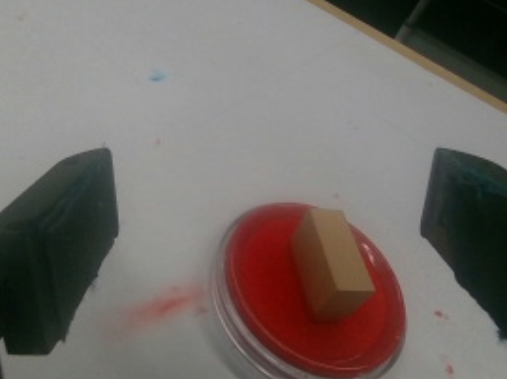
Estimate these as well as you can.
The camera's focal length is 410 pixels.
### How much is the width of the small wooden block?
0.024 m

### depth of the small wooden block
0.134 m

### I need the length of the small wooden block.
0.038 m

